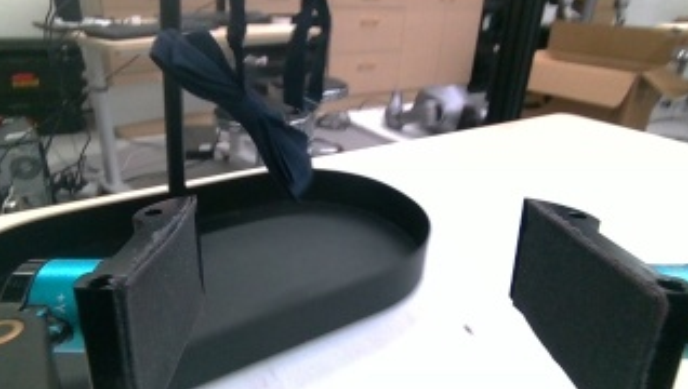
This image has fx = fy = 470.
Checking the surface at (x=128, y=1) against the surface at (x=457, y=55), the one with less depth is the surface at (x=128, y=1).
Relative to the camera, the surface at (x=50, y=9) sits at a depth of 1.5 metres.
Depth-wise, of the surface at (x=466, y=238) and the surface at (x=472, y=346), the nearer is the surface at (x=472, y=346).
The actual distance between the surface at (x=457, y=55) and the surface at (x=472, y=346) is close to 3.5 metres.
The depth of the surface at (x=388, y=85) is 3.3 metres.
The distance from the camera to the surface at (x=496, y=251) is 0.3 metres.
